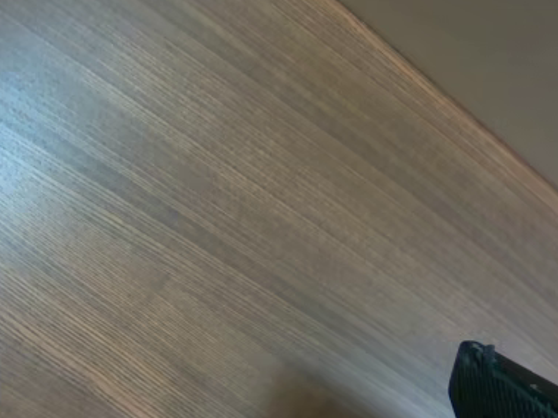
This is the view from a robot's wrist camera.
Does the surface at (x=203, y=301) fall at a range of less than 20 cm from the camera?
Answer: No.
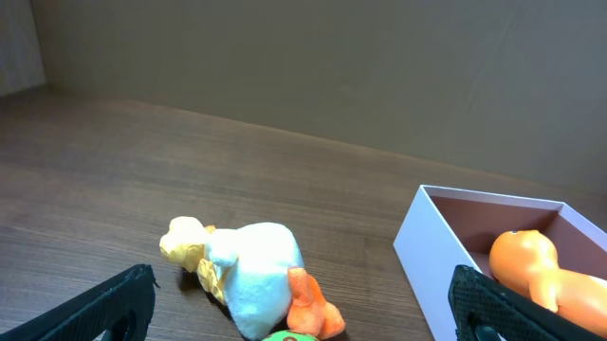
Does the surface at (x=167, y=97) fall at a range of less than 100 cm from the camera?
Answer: Yes.
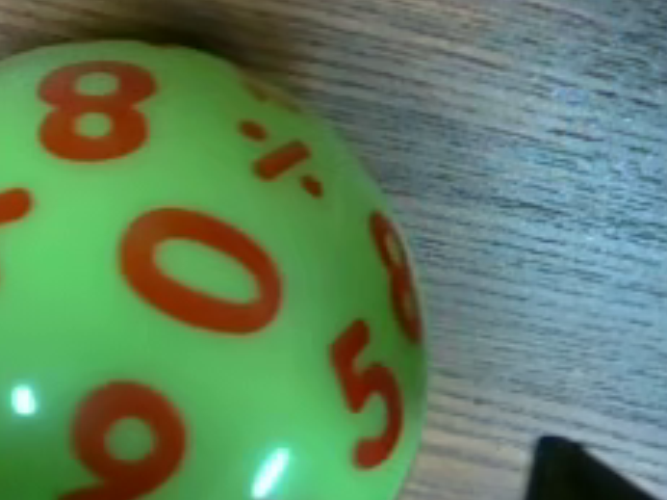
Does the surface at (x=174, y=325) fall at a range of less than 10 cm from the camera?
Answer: Yes.
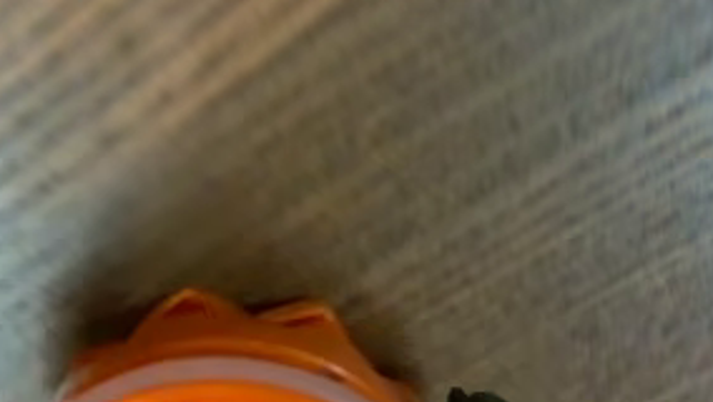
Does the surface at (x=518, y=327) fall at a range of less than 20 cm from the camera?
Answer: Yes.
